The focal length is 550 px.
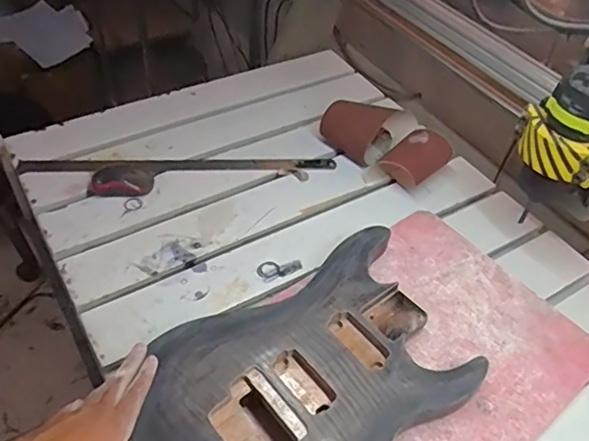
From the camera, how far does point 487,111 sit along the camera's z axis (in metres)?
1.140

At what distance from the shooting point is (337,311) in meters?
0.685

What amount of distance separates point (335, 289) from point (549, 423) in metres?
0.298

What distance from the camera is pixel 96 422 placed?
0.553m

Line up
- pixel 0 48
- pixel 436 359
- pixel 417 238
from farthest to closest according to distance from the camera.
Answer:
pixel 0 48
pixel 417 238
pixel 436 359

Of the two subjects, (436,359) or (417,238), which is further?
(417,238)

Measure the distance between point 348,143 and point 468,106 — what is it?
1.268 ft

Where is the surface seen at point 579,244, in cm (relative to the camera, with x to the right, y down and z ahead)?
(53.1, 4.5, 102.3)

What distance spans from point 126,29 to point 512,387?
5.553 ft

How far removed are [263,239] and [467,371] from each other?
1.142ft

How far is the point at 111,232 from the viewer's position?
821 millimetres

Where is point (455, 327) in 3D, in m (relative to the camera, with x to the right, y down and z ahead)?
(0.216, 0.144, 0.737)

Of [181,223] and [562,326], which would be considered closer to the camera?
[562,326]

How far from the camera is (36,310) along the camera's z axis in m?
1.608

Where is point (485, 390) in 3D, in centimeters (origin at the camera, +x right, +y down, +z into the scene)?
(23.5, 21.0, 67.7)

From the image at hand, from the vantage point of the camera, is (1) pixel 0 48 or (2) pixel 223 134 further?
(1) pixel 0 48

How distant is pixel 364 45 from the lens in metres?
1.299

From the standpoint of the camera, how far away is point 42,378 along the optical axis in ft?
5.045

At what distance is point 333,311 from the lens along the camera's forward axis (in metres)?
0.684

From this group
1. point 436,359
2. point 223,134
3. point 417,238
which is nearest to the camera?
point 436,359

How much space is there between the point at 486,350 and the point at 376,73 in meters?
0.785

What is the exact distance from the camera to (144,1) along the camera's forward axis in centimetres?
179.9

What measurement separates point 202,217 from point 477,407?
472 millimetres
